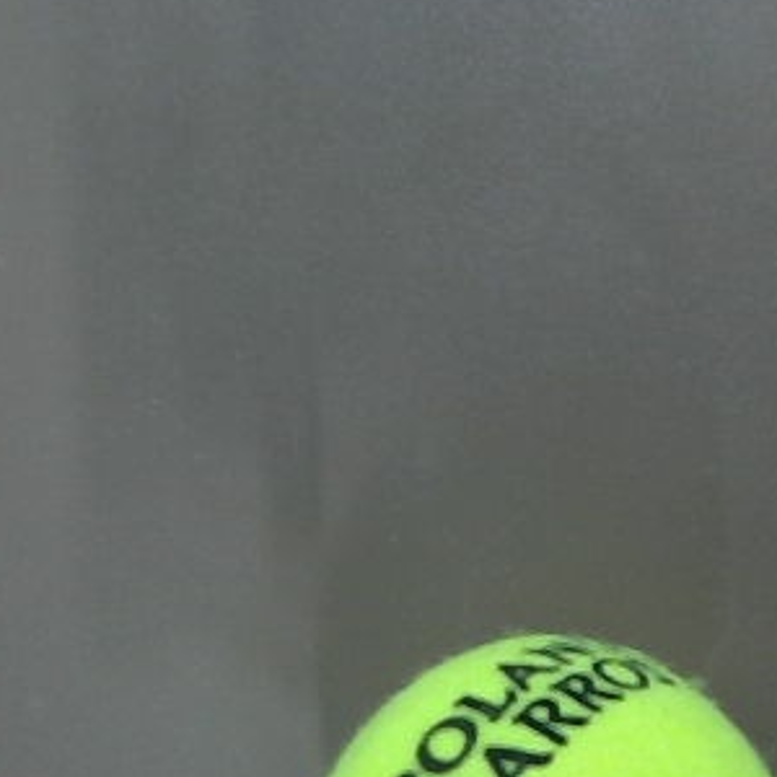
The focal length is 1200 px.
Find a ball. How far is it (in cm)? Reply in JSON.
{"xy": [532, 742], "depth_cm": 14.6}
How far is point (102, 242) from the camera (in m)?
0.21
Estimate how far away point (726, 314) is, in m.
0.21
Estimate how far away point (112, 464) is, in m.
0.21
